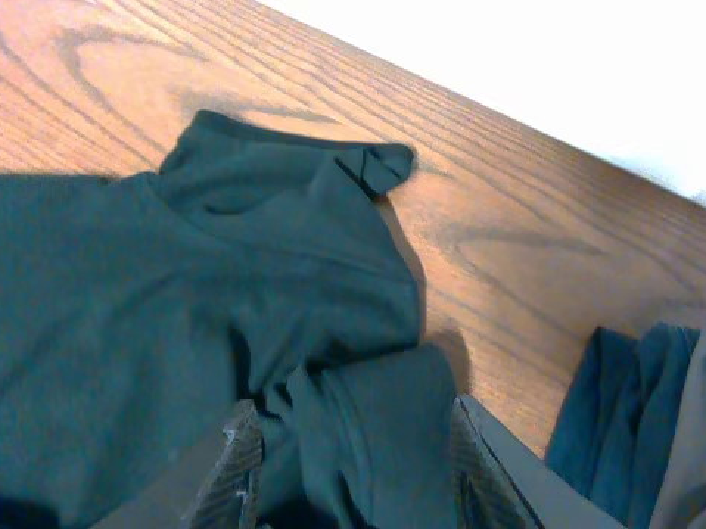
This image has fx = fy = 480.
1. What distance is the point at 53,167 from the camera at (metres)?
I'd estimate 0.322 m.
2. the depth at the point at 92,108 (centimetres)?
Its depth is about 33.6 cm.
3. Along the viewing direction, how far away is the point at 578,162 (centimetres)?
33.2 cm.
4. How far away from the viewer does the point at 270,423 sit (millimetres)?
264 mm.
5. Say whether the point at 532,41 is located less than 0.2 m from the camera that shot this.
no
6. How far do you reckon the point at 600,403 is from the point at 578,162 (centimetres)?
Looks like 16.4 cm.
